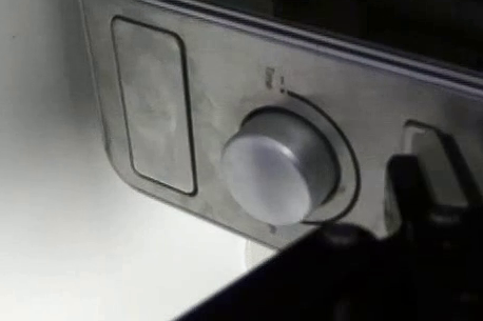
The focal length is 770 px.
(1) Would the round knob at column 281, row 169 go between two walls 1 cm apart? Yes or no?
Solution: no
